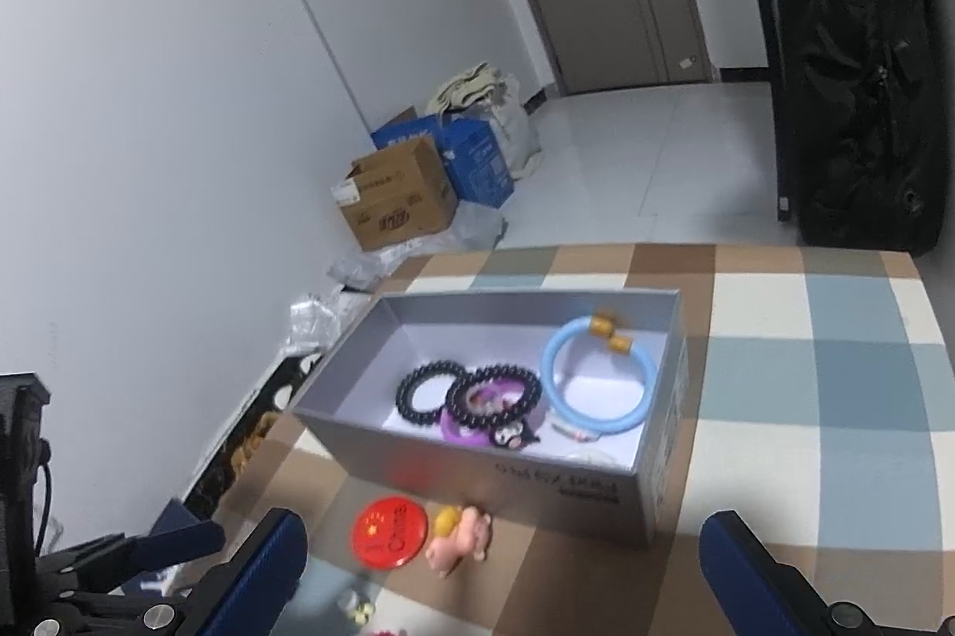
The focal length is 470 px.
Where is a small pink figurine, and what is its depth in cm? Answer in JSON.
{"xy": [460, 533], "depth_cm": 20.4}
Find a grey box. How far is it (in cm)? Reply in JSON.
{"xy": [345, 402], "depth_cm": 26.7}
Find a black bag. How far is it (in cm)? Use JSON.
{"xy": [865, 122], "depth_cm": 28.6}
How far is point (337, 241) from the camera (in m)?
1.23
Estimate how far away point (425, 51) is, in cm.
143.7
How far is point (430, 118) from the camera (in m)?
1.19
